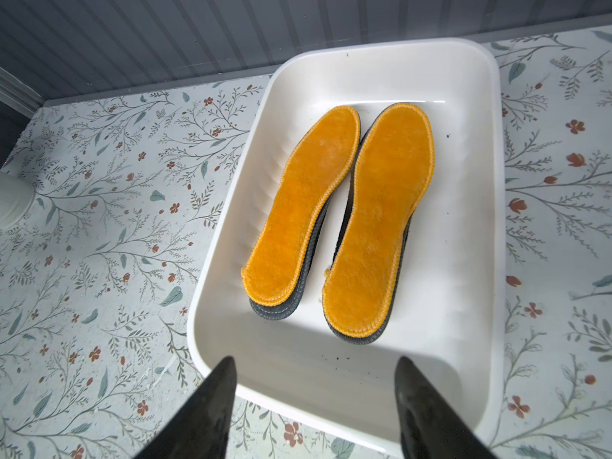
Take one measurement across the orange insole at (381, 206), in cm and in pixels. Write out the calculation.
Physical size ≈ 24.2 cm
Opposite edges: (342, 333), (414, 105)
Apparent size = √((414 - 342)² + (333 - 105)²) = 239 px
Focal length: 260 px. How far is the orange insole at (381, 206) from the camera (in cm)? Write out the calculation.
Distance from the camera = focal length × physical size / apparent size = 260 × 24.2 / 239 = 26.3 cm
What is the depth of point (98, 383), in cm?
31.3
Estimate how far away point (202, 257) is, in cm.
34.0
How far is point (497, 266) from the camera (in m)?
0.182
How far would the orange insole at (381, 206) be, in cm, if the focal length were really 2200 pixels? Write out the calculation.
Distance from the camera = focal length × physical size / apparent size = 2200 × 24.2 / 239 = 222.8 cm
